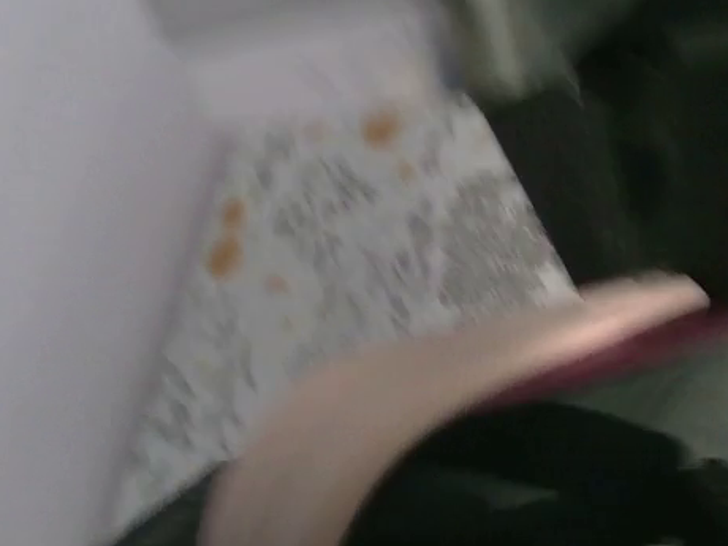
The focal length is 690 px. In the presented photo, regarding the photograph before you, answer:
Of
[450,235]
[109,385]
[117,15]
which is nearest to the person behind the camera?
[450,235]

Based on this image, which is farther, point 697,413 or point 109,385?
point 109,385

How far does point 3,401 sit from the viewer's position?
522mm

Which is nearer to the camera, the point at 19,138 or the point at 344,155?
the point at 19,138

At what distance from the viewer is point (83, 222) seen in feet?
1.807

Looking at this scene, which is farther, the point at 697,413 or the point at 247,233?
the point at 247,233

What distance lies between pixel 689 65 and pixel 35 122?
505 mm

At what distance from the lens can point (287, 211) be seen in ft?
1.934

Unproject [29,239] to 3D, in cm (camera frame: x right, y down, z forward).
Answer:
(-23.5, -2.4, 52.0)

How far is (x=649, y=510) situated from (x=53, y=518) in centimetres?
56.8

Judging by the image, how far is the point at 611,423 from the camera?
8.8 cm

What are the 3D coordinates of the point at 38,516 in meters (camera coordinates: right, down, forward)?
(-0.242, 0.183, 0.556)

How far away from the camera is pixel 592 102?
10.5 centimetres

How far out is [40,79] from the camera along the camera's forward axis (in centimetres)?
50.9

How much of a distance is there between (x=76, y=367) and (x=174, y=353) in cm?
7.7

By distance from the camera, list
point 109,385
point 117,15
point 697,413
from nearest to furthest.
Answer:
1. point 697,413
2. point 117,15
3. point 109,385

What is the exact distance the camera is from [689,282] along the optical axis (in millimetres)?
113

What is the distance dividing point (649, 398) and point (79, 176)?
1.722 feet

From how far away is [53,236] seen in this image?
1.753 feet

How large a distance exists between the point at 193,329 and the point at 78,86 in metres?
0.212

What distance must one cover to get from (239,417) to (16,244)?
0.659ft

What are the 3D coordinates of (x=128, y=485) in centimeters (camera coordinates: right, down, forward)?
(-18.9, 17.3, 59.5)

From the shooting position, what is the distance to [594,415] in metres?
0.086
